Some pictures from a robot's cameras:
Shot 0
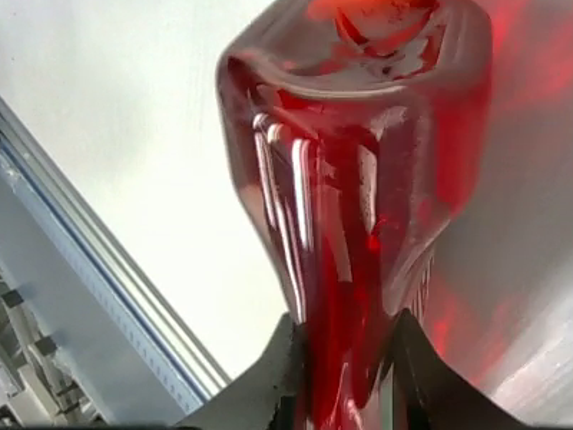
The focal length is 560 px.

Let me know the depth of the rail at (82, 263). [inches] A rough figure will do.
22 in
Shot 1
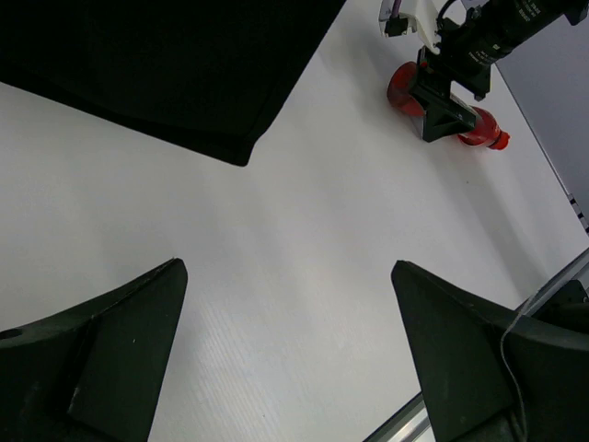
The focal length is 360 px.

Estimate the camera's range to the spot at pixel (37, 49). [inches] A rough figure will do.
10 in
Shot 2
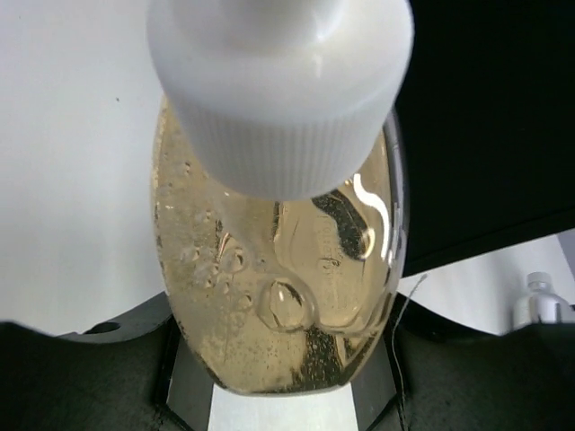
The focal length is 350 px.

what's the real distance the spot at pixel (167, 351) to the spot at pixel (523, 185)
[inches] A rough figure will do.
12 in
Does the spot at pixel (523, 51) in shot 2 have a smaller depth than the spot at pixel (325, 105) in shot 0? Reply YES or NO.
NO
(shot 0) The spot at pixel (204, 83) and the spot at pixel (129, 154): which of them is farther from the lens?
The spot at pixel (129, 154)
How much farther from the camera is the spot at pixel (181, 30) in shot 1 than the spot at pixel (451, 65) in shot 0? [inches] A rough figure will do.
5 in
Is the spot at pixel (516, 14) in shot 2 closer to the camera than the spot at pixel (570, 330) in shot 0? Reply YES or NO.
NO
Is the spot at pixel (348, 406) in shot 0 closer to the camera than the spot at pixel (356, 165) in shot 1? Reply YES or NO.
YES
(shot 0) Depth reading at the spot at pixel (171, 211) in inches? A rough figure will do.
14 in
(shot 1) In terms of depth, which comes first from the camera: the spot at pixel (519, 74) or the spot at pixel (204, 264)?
The spot at pixel (204, 264)
